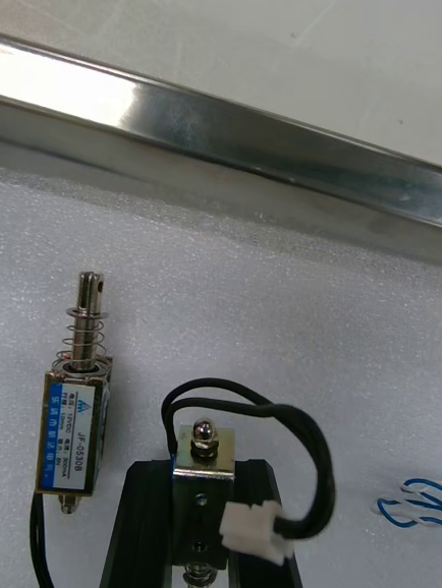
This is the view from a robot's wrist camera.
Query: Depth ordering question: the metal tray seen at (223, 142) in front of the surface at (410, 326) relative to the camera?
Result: yep
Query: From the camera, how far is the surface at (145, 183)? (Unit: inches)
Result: 3.9in
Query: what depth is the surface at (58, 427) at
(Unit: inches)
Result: 3.5in
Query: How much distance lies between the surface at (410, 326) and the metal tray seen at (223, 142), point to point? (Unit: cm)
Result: 7.9cm
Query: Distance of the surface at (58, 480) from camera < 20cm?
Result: yep
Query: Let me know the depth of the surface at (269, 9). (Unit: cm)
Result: 10.2cm
